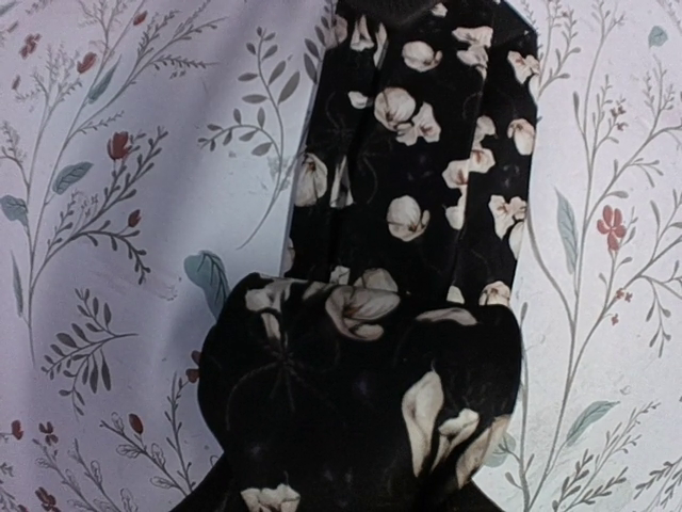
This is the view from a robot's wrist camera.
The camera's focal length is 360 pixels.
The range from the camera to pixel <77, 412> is 111 millimeters.
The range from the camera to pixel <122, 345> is 112 millimeters.
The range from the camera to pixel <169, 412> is 110 millimeters.
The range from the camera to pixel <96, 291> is 114 millimeters.
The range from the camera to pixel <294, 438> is 58 millimeters.
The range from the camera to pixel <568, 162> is 110 millimeters.
